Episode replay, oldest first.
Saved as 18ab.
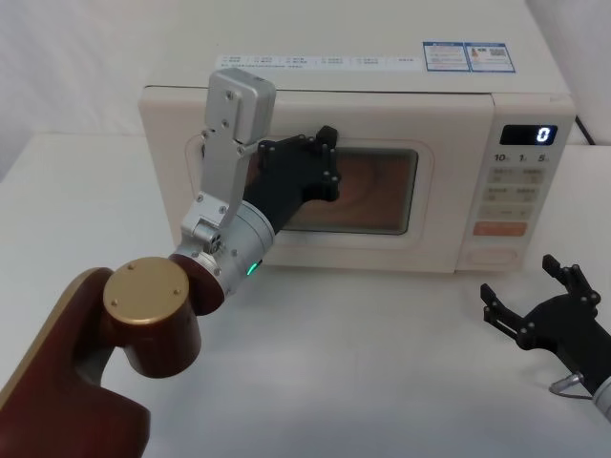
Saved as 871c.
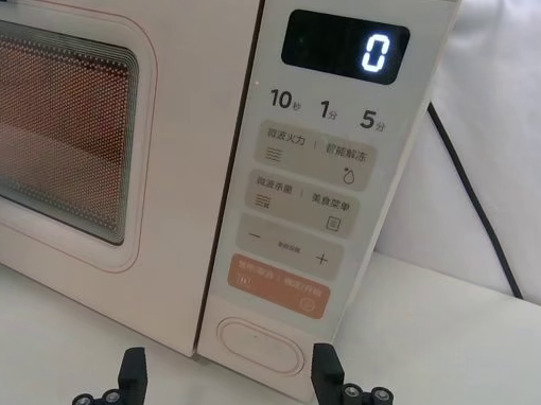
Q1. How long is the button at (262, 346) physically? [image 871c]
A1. 5.7 cm, roughly.

